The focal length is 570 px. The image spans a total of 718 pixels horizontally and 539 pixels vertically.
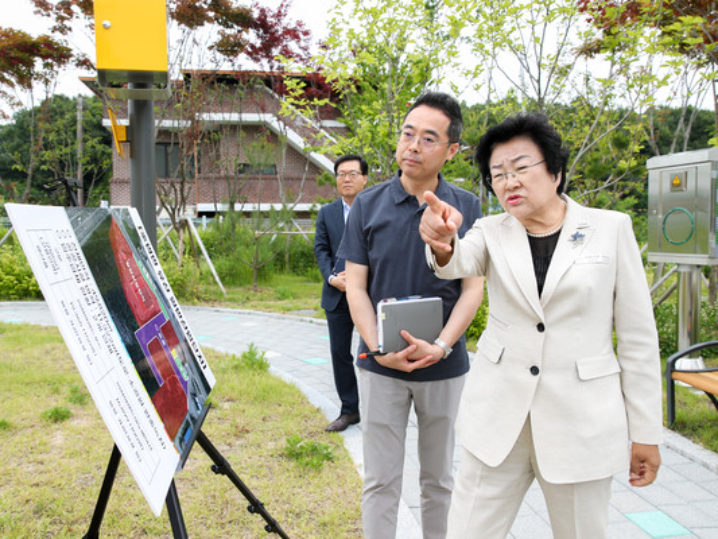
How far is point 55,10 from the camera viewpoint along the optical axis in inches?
426

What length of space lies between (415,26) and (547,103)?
173 centimetres

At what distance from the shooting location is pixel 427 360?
2.10 m

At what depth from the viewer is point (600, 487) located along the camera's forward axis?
1696mm

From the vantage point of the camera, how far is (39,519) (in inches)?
111

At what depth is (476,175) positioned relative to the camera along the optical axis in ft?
24.3

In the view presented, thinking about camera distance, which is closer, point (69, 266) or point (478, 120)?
point (69, 266)

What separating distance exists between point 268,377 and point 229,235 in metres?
7.50

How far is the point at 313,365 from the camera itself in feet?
20.1

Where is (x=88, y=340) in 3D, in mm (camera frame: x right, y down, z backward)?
(-690, 180, -1443)

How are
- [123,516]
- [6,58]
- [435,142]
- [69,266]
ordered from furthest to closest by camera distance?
[6,58] > [123,516] > [435,142] > [69,266]

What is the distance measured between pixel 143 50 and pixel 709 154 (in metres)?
4.66

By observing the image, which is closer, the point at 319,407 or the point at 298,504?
the point at 298,504

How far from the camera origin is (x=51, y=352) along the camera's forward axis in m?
6.33

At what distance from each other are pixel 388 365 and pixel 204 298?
29.2 feet

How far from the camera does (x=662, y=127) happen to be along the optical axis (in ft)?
34.1

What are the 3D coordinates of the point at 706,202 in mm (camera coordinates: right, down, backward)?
(3060, -587, -5109)

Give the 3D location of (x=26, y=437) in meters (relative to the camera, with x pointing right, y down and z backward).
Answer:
(-2.27, 1.14, -3.85)

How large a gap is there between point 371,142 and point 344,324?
3.39 m

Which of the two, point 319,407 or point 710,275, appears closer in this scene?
point 319,407

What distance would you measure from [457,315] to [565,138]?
5.46 meters

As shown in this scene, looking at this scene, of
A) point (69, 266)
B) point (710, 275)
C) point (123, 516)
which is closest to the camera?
point (69, 266)

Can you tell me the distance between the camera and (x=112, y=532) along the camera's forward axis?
2.73m
